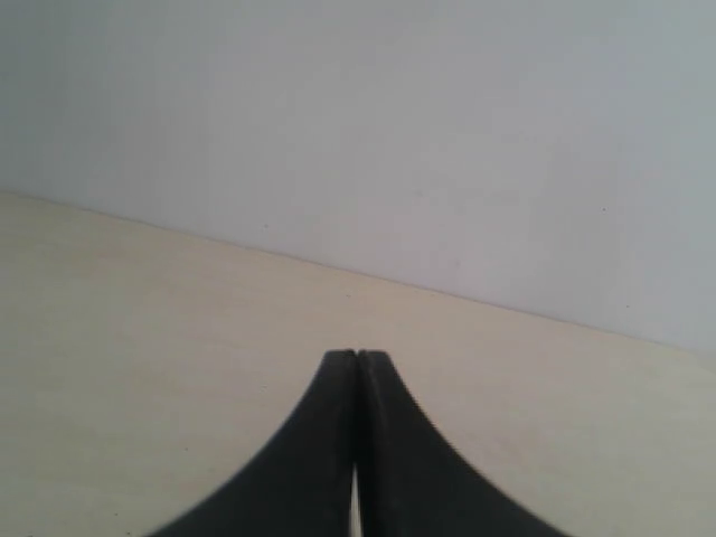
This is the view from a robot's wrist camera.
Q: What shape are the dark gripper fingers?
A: Tapered, narrowing toward the tips
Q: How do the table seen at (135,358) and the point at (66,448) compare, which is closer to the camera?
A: point at (66,448)
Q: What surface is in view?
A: A plain, light tan surface in front of a pale wall.
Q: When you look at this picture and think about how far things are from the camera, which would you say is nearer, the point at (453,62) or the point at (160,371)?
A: point at (160,371)
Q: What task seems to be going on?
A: No clear task is visible, as the gripper is just over an empty surface.
